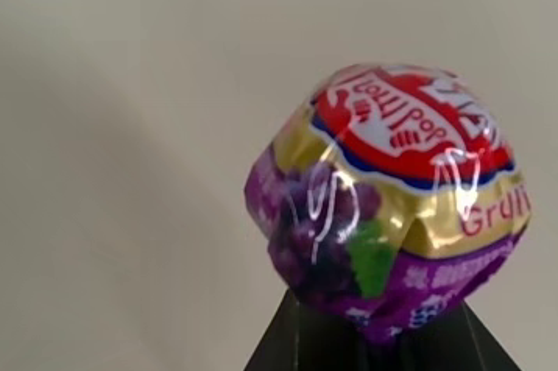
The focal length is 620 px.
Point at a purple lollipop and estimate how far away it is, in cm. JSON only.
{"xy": [387, 204], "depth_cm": 6.4}
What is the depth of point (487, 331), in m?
0.072
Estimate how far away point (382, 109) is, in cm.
6.8
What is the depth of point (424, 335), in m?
0.071
